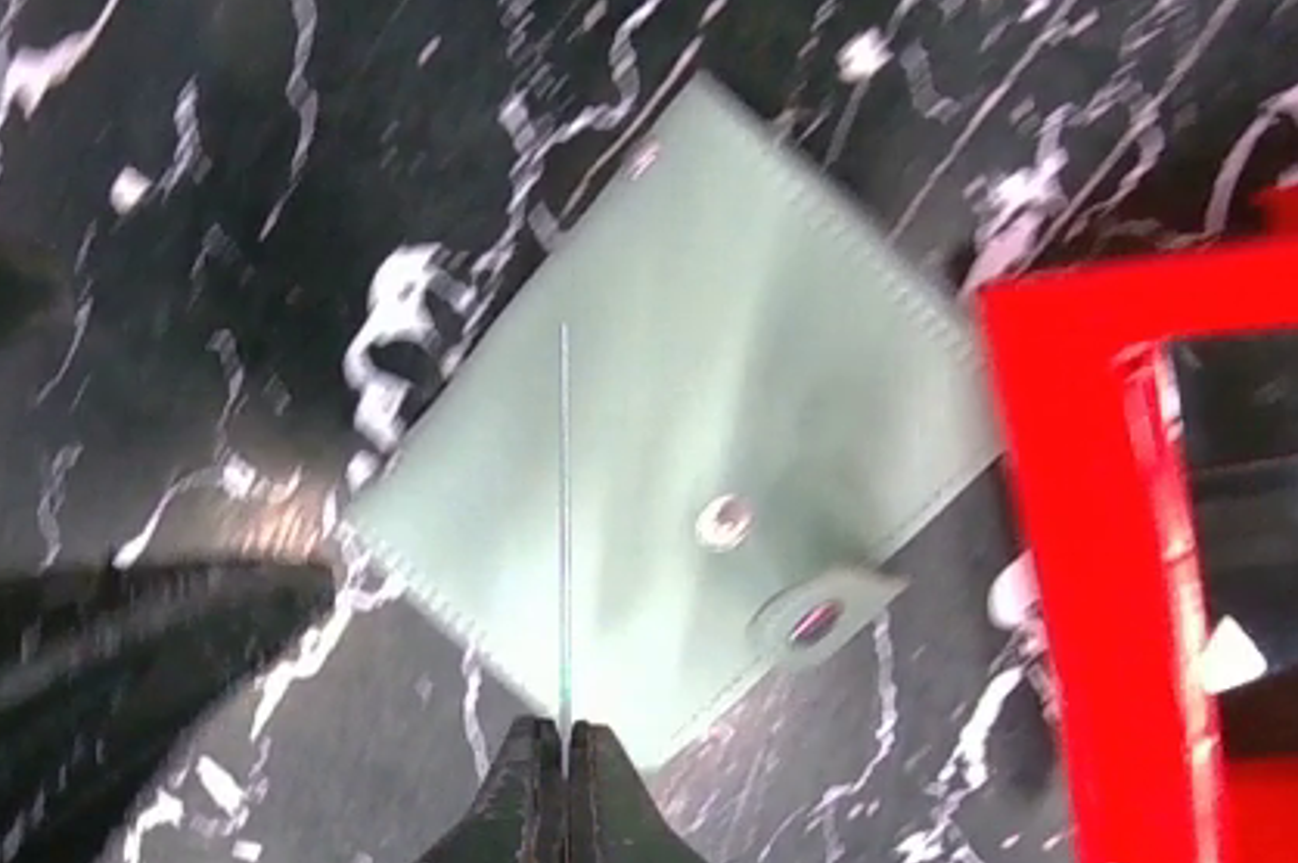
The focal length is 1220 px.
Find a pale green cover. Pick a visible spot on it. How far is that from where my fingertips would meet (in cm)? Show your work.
Where the fingertips would meet: pixel (569, 761), depth ≈ 14.9 cm
Pale green cover: pixel (768, 358), depth ≈ 22.2 cm
Forward = object depth - fingertip depth = 22.2 - 14.9 = 7.3 cm
Right of the fingertips ≈ 3.5 cm
Down from the fingertips ≈ -6.4 cm
Distance = √(forward² + right² + down²) = √(7.3² + 3.5² + (-6.4)²) = 10.3 cm
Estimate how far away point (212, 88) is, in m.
0.221
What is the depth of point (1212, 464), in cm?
20.4
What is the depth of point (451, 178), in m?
0.221
